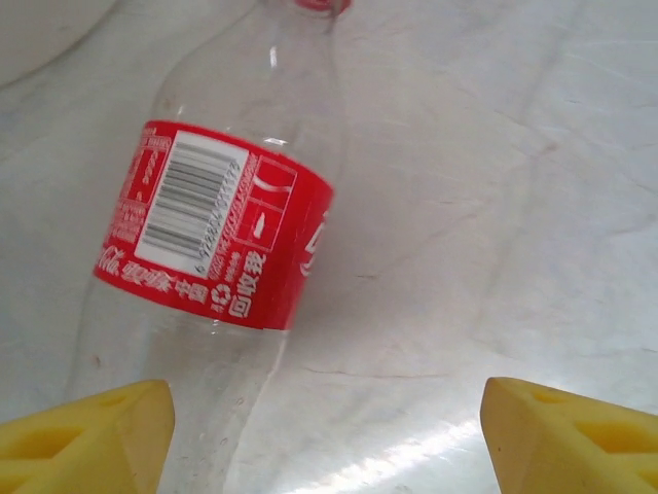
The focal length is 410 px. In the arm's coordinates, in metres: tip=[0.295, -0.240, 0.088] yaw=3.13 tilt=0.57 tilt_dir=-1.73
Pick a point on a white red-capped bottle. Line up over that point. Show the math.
White red-capped bottle: at (207, 257)
Where the gripper would land: (310, 354)
Offset right in the image ≈ -0.029 m
Offset up in the image ≈ 0.034 m
Image right, in the arm's axes = (cos(yaw), sin(yaw)) = (cos(3.13), sin(3.13)) = (-1.000, 0.012)
Image up, in the arm's axes = (-sin(yaw), cos(yaw)) = (-0.012, -1.000)
Move = offset right · image right + offset up · image up = -0.029 · (-1.000, 0.012) + 0.034 · (-0.012, -1.000) = (0.029, -0.034) m
New position = tip + move = (0.295, -0.240) + (0.029, -0.034) = (0.324, -0.274) m
Distance to move = √(0.029² + (-0.034)²) = 0.045 m
Lined up to begin with (within 0.02 m)? 0.045 ≥ 0.02, so no
